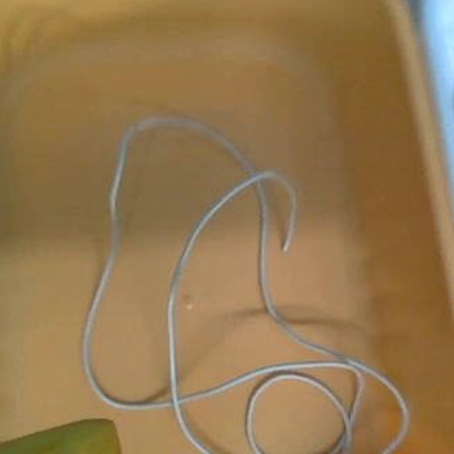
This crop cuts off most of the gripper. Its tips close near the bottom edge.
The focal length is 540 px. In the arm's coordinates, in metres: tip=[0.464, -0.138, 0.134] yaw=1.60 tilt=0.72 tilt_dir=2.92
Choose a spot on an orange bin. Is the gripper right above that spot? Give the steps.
Orange bin: pixel (22, 43)
Where the gripper would land: (245, 409)
Error right in the picture: about -0.088 m
Error up in the picture: about 0.132 m
Picture right, in the arm's axes = (cos(yaw), sin(yaw)) = (cos(1.60), sin(1.60)) = (-0.029, 1.000)
Picture up, in the arm's axes = (-sin(yaw), cos(yaw)) = (-1.000, -0.029)
Move = error right * picture right + error up * picture up = -0.088 * (-0.029, 1.000) + 0.132 * (-1.000, -0.029) = (-0.129, -0.092) m
New position = tip + move = (0.464, -0.138) + (-0.129, -0.092) = (0.335, -0.230) m
Length of the move = sqrt((-0.129)^2 + (-0.092)^2) = 0.158 m
Lined up (within 0.02 m)? 0.158 >= 0.02, so no
